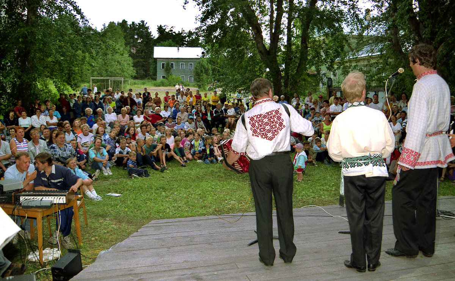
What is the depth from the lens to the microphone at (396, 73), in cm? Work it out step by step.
Opposite edges: (389, 78), (402, 67)
Actual span parallel to the image plane ≈ 14.5 cm
Span in the image = √((402 − 389)² + (78 − 67)²) = 17 px
Focal length ≈ 370 px
Depth = focal length × actual span ÷ span in the image = 370 × 14.5 ÷ 17 = 315.6 cm
